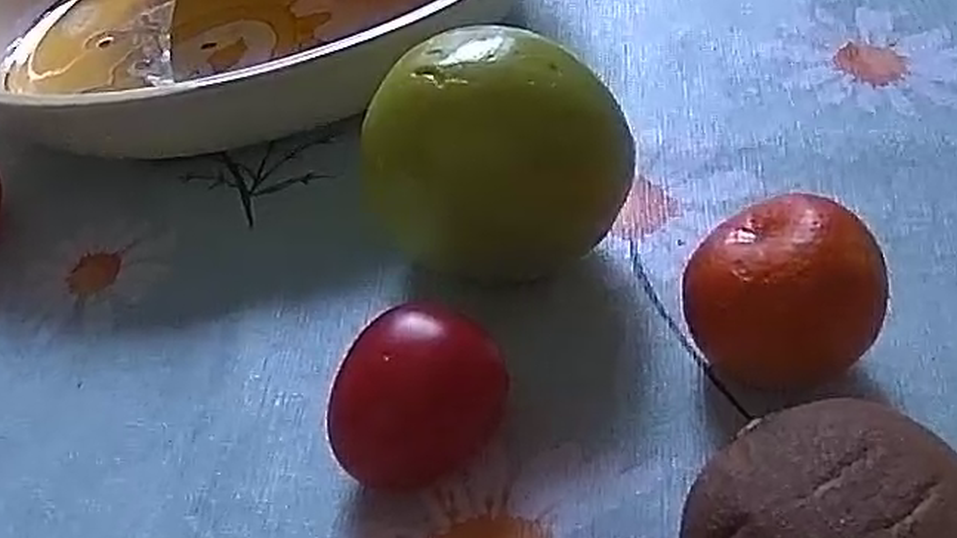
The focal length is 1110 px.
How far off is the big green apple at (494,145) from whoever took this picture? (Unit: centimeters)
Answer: I'd say 20.9 cm.
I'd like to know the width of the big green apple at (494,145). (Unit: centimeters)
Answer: Close to 5.5 cm.
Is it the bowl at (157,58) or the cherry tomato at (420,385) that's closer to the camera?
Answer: The cherry tomato is closer to the camera.
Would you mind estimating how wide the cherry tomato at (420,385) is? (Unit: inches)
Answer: I'd estimate 1.2 in.
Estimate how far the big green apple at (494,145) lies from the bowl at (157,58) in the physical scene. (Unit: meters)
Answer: Around 0.159 m.
